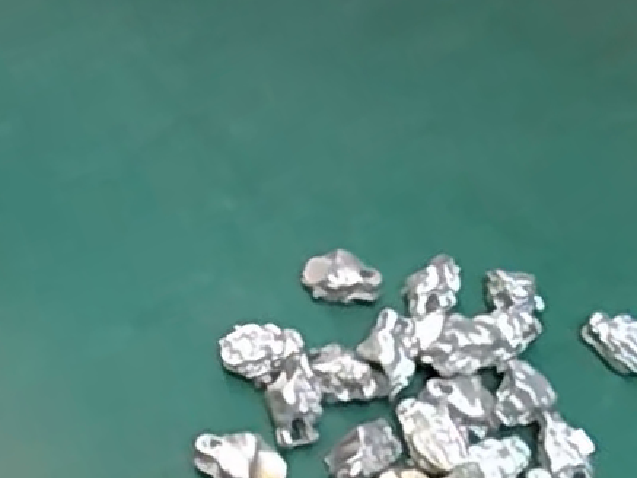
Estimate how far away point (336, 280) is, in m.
0.32
